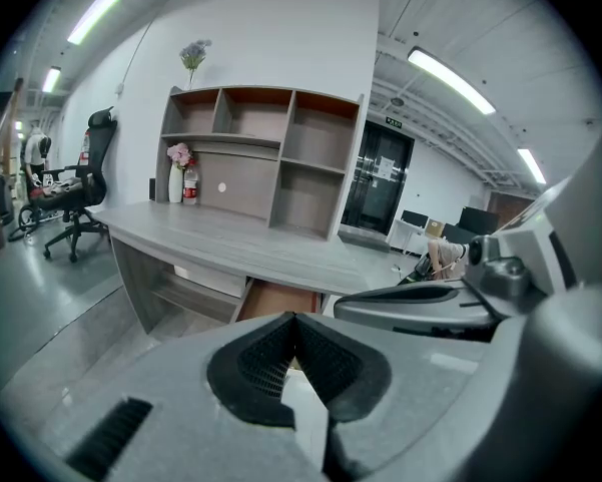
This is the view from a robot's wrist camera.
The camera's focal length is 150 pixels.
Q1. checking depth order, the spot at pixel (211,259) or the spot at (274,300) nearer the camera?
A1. The spot at pixel (211,259)

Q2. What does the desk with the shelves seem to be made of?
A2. Greyish wood or wood-look board

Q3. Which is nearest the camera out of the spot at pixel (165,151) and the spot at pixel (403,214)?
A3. The spot at pixel (165,151)

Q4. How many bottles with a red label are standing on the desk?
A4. Just one

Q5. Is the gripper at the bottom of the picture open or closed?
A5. The gripper looks closed, with its black fingertips meeting.

